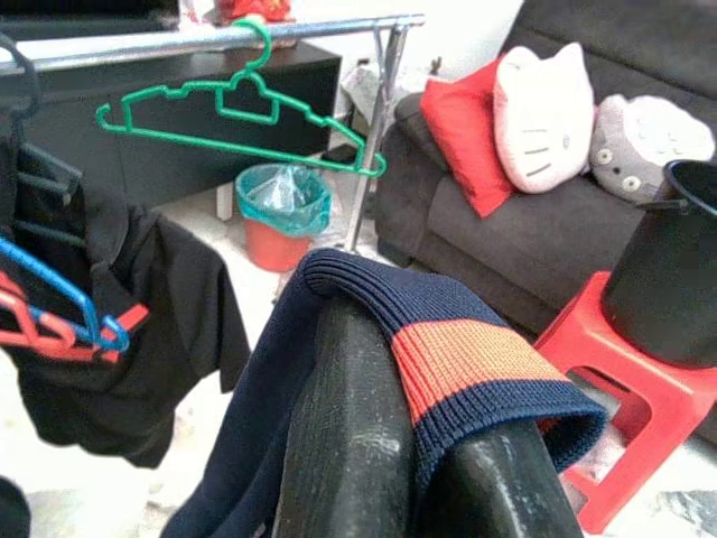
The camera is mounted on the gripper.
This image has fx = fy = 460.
Input: Estimate, in the real 3D scene, the distance from the surface at (570, 188) to the surface at (223, 355). (Unit: centimeters) Tell me briefly.
Output: 105.3 cm or so.
Input: which is nearer, the surface at (202, 253) or the surface at (570, 188)
Tell me briefly.
Output: The closer one is the surface at (202, 253).
Input: Straight-line distance, the surface at (506, 212) to the surface at (202, 253)? (Unit: centimeters) Tell me briefly.
Output: The distance is about 91.1 cm.
Input: The surface at (506, 212) and the surface at (81, 205): which of them is farther from the lens? Tell me briefly.
Output: The surface at (506, 212) is the more distant one.
Input: Is the surface at (223, 355) or the surface at (692, 139) the nearer one? Tell me briefly.
Output: The surface at (223, 355) is nearer the lens.
Input: Taking 200 cm as the threshold, is the surface at (449, 86) beyond it from the camera? Return a boolean.
Output: false
Input: How far from the surface at (692, 139) is the surface at (449, 86)? (Unit: centimeters) Tell me briefly.
Output: Best guess: 63.8 cm.
